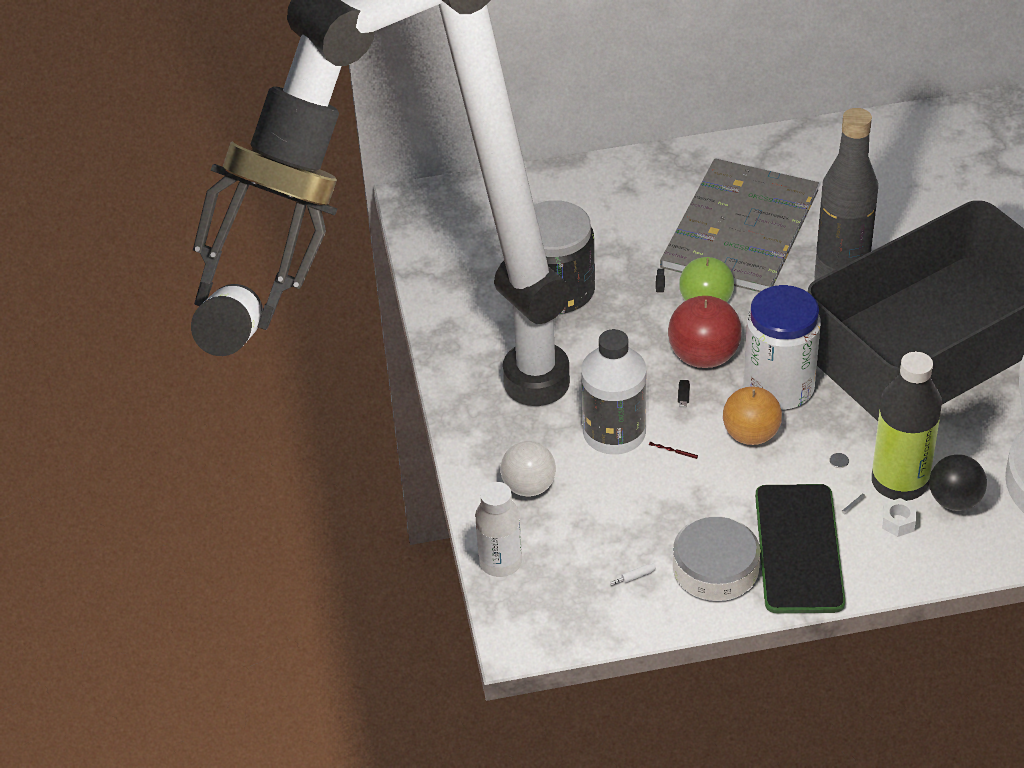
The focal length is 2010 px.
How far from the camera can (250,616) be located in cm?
283.1

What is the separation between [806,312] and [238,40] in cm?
197.9

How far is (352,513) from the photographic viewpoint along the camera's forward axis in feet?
9.70

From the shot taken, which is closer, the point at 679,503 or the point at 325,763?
the point at 679,503

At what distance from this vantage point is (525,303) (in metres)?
2.04

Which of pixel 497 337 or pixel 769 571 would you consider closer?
pixel 769 571

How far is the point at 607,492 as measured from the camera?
2.07m

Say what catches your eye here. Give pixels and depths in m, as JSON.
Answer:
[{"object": "bottle", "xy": [847, 198], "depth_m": 2.151}, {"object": "plug", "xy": [635, 573], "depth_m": 1.981}]

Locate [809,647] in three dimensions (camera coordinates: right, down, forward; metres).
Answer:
(0.407, 0.361, 2.752)

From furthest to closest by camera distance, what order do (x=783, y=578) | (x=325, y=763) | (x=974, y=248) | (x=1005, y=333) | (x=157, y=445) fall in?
(x=157, y=445)
(x=325, y=763)
(x=974, y=248)
(x=1005, y=333)
(x=783, y=578)

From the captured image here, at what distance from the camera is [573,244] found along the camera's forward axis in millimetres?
2182

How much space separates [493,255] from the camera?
232.4 centimetres

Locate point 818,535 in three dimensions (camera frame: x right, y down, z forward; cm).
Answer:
(30.5, 15.1, 200.5)

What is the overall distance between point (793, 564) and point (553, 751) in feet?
2.54

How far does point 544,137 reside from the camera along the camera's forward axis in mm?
2419

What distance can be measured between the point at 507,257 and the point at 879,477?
437 mm

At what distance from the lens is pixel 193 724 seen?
106.64 inches

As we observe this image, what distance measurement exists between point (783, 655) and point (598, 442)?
0.77 m
